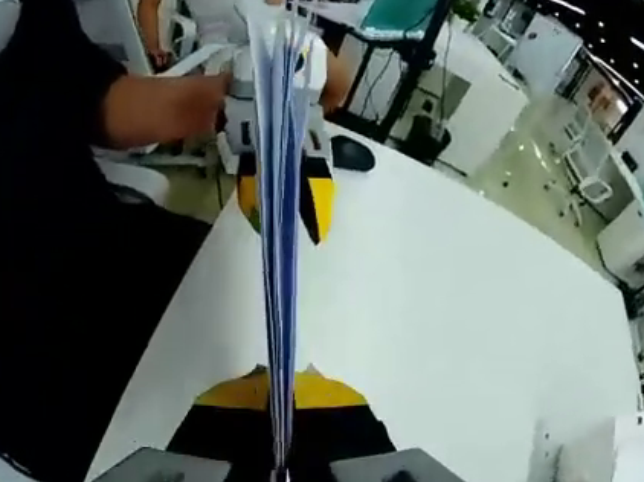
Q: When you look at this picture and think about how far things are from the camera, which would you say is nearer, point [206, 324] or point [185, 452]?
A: point [185, 452]
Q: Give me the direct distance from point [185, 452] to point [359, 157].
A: 51.2 cm
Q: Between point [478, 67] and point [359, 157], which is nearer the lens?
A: point [359, 157]
